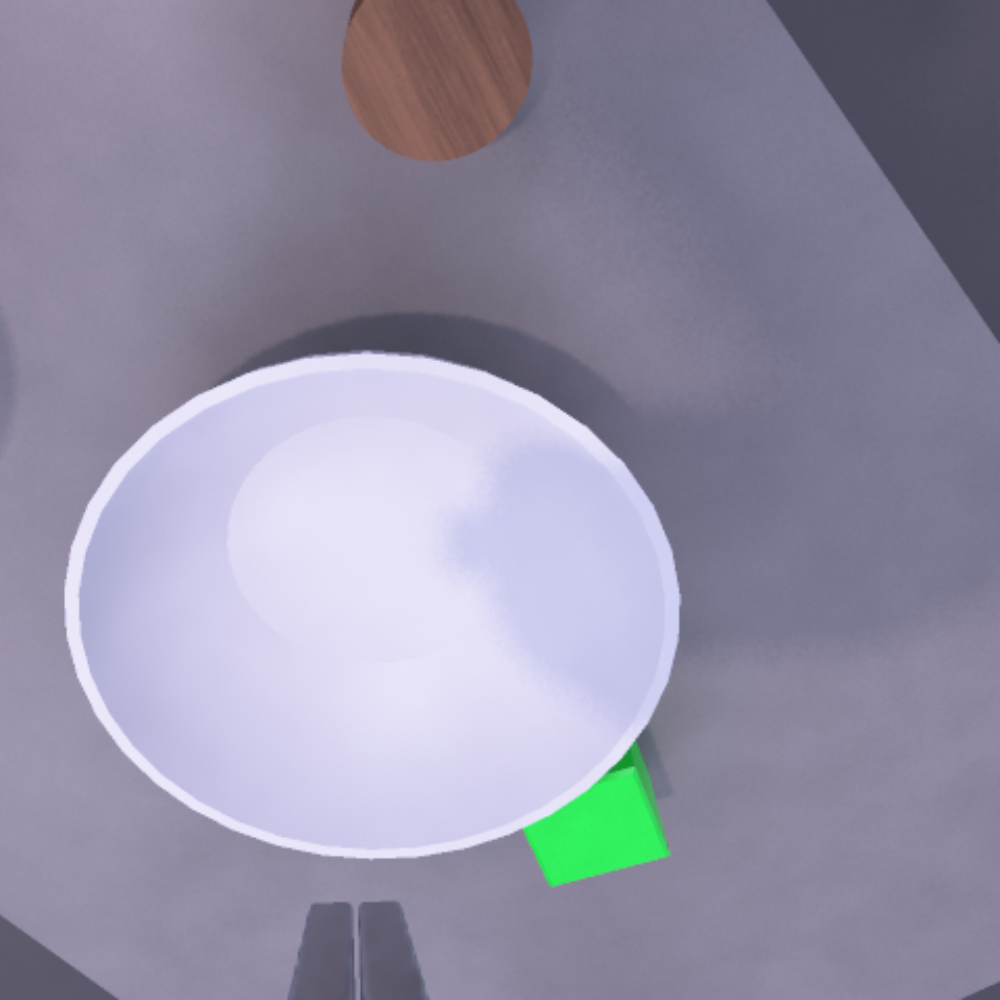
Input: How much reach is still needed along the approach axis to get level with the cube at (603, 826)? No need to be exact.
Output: 14 cm
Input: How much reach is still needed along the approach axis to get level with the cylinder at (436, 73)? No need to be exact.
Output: 10 cm
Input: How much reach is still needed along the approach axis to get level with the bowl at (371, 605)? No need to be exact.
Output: 15 cm
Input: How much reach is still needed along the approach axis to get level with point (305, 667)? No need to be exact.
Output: 16 cm
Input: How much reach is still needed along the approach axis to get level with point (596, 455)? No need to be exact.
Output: 10 cm
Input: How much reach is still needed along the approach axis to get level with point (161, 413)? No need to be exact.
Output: 15 cm
